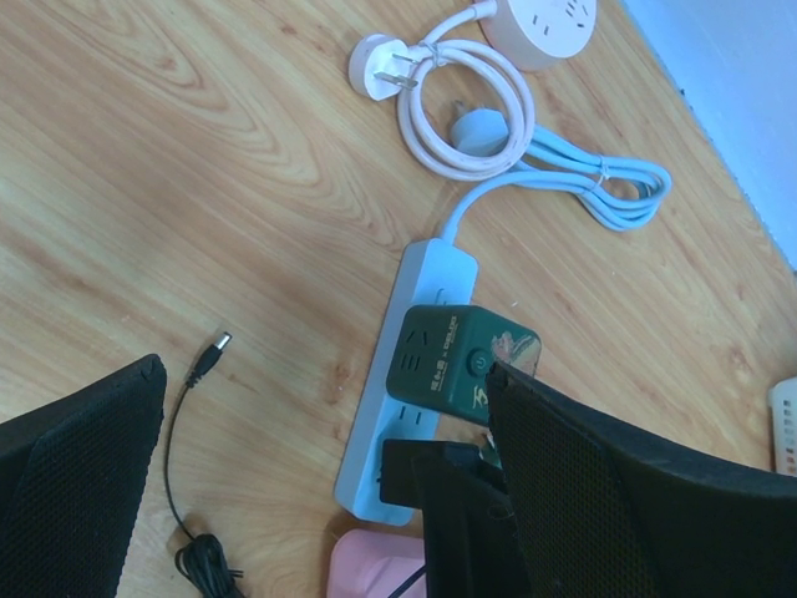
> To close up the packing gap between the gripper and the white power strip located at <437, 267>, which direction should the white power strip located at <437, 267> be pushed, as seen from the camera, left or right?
Left
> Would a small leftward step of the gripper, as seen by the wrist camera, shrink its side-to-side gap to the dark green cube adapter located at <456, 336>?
No
